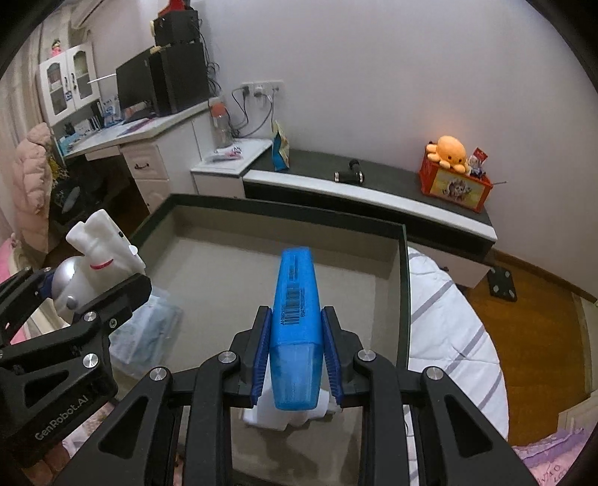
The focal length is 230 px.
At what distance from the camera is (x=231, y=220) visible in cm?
26.0

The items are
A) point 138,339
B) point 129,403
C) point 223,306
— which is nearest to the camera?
point 129,403

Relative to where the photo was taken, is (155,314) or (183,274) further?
(183,274)

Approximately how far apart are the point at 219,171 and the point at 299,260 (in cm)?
97.7

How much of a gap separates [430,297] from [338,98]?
1043 mm

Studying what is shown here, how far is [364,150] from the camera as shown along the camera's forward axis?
104.2 cm

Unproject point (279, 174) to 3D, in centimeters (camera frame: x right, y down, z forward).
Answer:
(-6.6, -36.6, 97.6)

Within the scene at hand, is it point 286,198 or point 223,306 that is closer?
point 223,306

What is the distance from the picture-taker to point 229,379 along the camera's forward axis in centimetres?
6.8

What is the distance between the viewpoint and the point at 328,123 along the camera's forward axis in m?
1.003

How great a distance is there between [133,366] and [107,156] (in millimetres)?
1326

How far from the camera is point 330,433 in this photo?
0.138m

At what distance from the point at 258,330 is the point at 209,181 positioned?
109.4 centimetres

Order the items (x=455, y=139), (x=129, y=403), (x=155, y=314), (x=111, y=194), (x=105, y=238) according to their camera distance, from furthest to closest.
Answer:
(x=111, y=194), (x=455, y=139), (x=155, y=314), (x=105, y=238), (x=129, y=403)

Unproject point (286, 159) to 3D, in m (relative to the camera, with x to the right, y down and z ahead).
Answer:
(-0.034, -0.441, 0.986)

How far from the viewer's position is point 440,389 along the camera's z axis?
53 mm

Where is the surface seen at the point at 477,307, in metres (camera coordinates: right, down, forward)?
(0.974, 0.269, 0.917)

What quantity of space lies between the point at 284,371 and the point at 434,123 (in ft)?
3.866

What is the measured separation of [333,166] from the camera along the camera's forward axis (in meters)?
1.011

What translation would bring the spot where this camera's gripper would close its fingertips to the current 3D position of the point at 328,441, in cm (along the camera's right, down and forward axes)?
(2.5, 10.5, 0.4)

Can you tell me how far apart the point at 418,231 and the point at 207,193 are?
100.9 centimetres

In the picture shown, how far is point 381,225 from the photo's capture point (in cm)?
21.4

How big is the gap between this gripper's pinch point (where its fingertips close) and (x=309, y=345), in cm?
3.5

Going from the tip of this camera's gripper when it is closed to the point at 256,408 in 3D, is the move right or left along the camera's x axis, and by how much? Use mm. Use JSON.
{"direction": "left", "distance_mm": 23}

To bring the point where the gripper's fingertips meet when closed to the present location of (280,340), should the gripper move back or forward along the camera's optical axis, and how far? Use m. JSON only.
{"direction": "back", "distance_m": 0.032}

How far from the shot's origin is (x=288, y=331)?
101 mm
